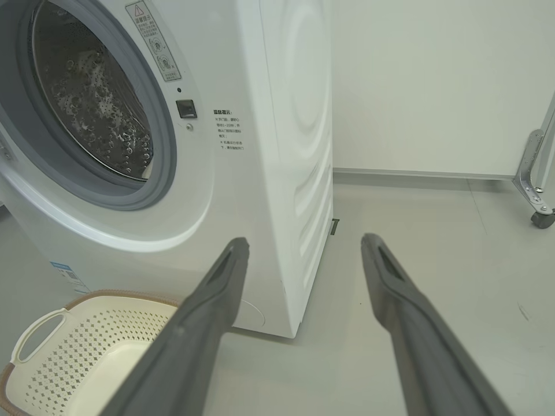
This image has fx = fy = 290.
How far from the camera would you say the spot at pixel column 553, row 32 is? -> 637 mm
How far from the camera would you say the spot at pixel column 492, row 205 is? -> 858 mm
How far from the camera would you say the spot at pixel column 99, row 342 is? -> 610 mm
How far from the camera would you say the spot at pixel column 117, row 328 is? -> 618 mm
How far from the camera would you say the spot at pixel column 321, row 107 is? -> 555 mm
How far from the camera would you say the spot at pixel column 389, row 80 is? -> 816 mm
